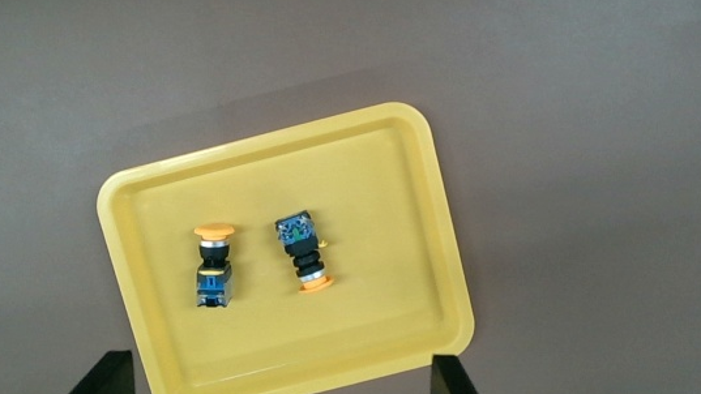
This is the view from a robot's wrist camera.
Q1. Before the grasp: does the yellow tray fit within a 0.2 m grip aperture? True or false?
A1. false

